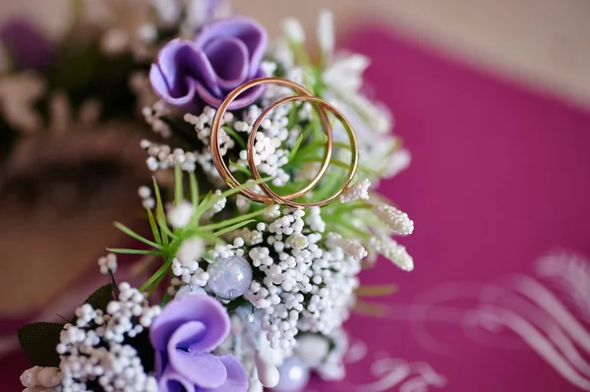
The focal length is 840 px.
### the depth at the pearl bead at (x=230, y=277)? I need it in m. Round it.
0.14 metres, roughly.

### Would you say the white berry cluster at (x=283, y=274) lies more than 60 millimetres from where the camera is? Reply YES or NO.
YES.

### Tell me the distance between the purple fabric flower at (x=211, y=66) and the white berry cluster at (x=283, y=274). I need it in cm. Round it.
Approximately 4 centimetres.

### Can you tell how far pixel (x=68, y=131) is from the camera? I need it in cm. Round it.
The camera is 21 centimetres from pixel (x=68, y=131).

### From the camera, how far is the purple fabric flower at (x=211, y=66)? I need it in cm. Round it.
It's 16 centimetres away.

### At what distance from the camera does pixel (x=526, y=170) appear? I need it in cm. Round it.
Estimated at 21 centimetres.

